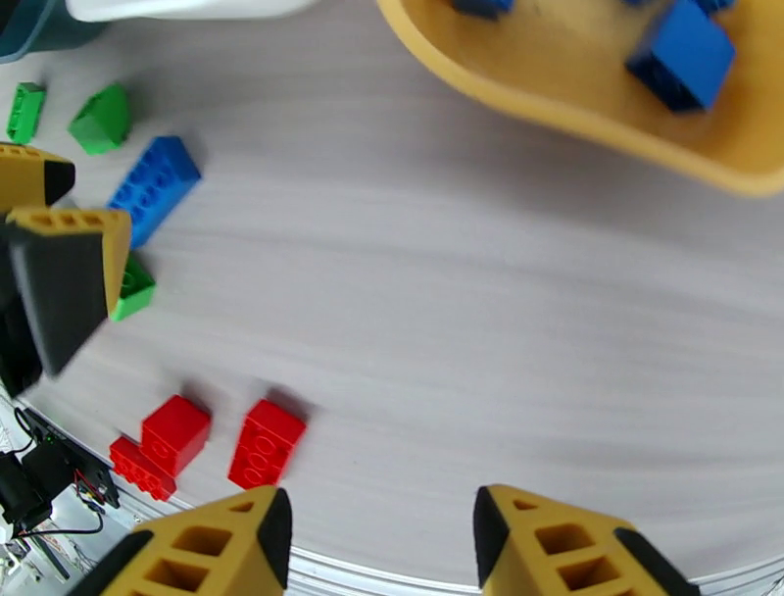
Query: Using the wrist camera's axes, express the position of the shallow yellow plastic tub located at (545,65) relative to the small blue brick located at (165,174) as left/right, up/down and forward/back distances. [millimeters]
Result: 174 millimetres to the right, 34 millimetres up and 36 millimetres back.
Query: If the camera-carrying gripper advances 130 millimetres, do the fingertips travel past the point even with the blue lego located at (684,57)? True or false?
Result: True.
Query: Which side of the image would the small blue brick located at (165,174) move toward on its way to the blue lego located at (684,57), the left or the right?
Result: Right.
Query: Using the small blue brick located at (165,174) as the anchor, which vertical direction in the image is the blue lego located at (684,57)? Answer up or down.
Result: Up.
